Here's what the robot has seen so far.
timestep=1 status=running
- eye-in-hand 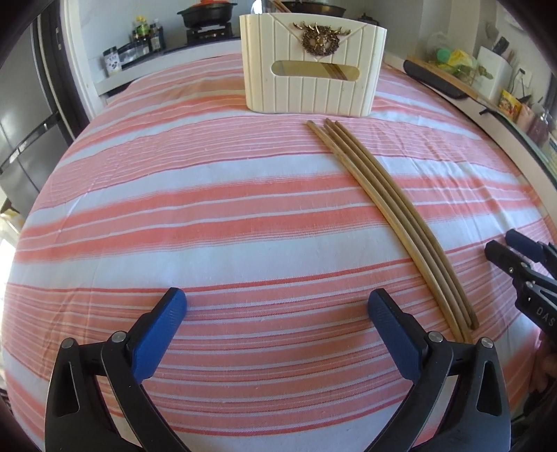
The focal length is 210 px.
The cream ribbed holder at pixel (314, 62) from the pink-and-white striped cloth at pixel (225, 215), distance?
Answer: The estimated distance from the pink-and-white striped cloth at pixel (225, 215) to the cream ribbed holder at pixel (314, 62) is 183 mm.
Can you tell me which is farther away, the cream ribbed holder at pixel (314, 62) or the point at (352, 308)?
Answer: Seen from the camera, of the cream ribbed holder at pixel (314, 62) and the point at (352, 308) the further one is the cream ribbed holder at pixel (314, 62).
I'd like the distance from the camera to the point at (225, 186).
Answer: From the look of it, the point at (225, 186) is 155 mm from the camera.
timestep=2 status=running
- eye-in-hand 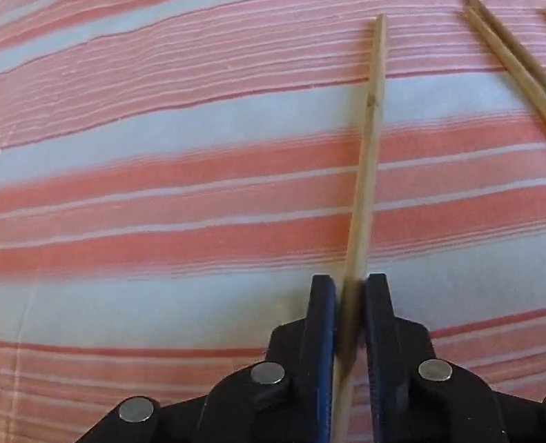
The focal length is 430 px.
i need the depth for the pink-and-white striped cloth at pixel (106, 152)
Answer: The distance between the camera and the pink-and-white striped cloth at pixel (106, 152) comes out to 182 mm.
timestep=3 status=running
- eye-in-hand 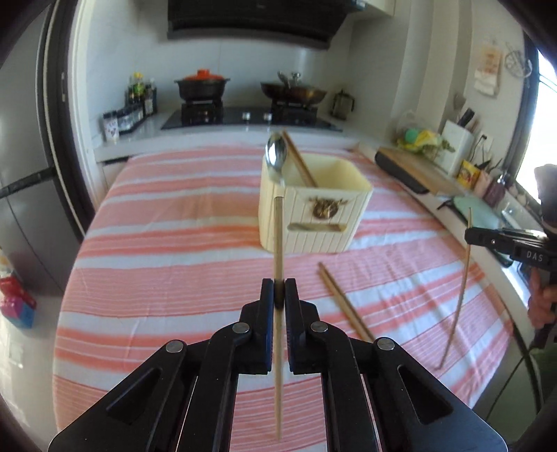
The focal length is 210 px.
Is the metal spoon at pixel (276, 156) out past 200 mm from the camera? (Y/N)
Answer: Y
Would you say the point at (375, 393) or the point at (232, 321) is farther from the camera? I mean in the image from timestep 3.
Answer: From the camera's viewpoint, the farther of the point at (375, 393) and the point at (232, 321) is the point at (232, 321).
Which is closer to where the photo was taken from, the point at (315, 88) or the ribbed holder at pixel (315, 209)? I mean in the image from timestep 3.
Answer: Of the point at (315, 88) and the ribbed holder at pixel (315, 209), nearest the camera position is the ribbed holder at pixel (315, 209).
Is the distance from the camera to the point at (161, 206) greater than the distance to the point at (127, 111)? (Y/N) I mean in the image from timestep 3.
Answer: N
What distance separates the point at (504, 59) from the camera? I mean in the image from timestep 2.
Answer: Measured from the camera, the point at (504, 59) is 159 mm away.
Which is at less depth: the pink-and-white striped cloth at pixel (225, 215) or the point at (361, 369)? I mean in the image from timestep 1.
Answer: Measured from the camera, the closer of the pink-and-white striped cloth at pixel (225, 215) and the point at (361, 369) is the point at (361, 369).
